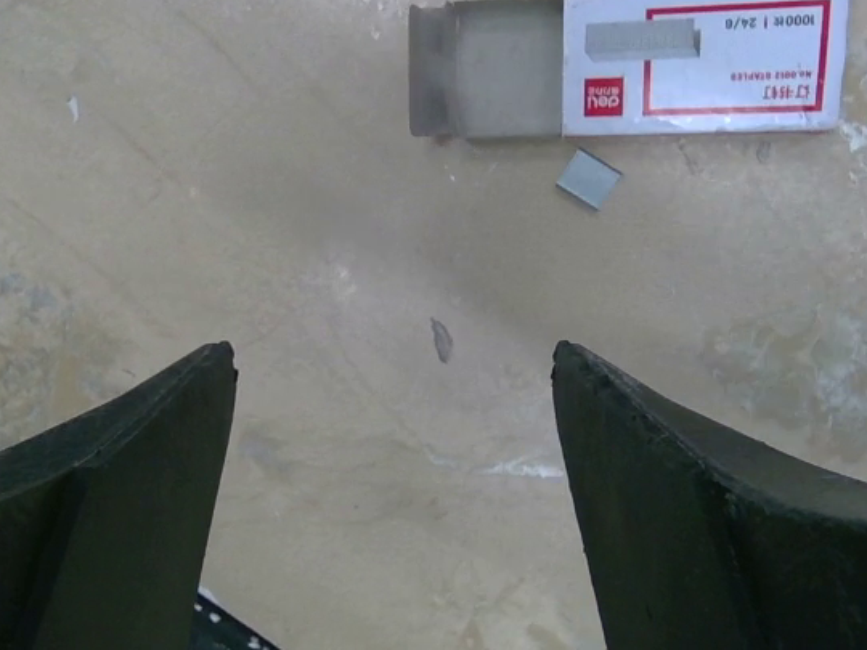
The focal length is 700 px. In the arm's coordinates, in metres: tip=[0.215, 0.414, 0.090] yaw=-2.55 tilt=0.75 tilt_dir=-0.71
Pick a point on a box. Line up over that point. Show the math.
Box: at (687, 60)
Spot straight below the gripper: (447, 334)
Error right in the image ≈ 0.065 m
Error up in the image ≈ 0.078 m
Image right, in the arm's axes = (cos(yaw), sin(yaw)) = (cos(-2.55), sin(-2.55)) = (-0.830, -0.558)
Image up, in the arm's axes = (-sin(yaw), cos(yaw)) = (0.558, -0.830)
Move = error right × image right + error up × image up = 0.065 × (-0.830, -0.558) + 0.078 × (0.558, -0.830) = (-0.010, -0.101) m
New position = tip + move = (0.215, 0.414) + (-0.010, -0.101) = (0.205, 0.313) m
Distance to move = √((-0.010)² + (-0.101)²) = 0.101 m
Lined up before the move (within 0.02 m)? 0.101 ≥ 0.02, so no
